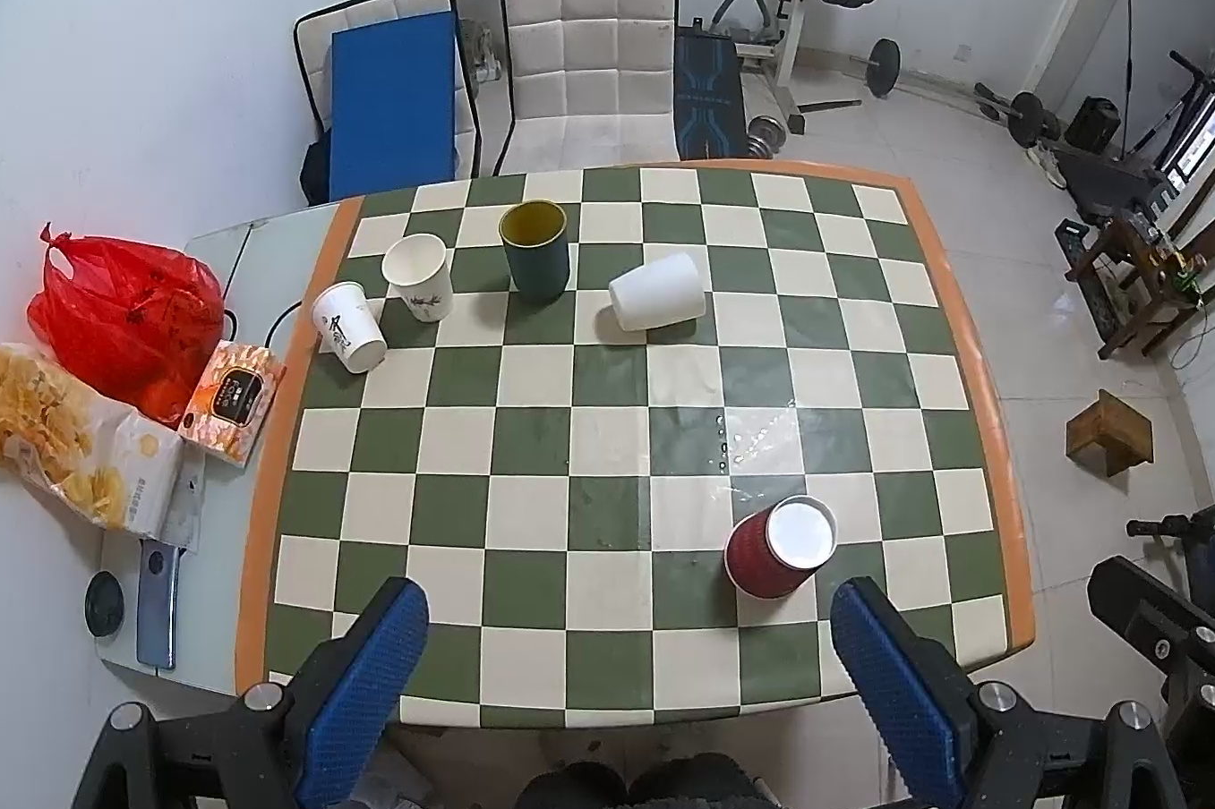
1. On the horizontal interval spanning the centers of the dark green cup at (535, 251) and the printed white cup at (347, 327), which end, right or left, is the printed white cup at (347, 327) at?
Left.
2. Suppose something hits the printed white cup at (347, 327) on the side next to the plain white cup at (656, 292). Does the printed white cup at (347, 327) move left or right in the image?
Left.
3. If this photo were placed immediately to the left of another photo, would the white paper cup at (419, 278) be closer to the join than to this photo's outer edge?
No.
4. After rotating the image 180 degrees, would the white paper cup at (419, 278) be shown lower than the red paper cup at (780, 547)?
Yes.
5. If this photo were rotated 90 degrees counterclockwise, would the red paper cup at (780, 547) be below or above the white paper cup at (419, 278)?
Above.
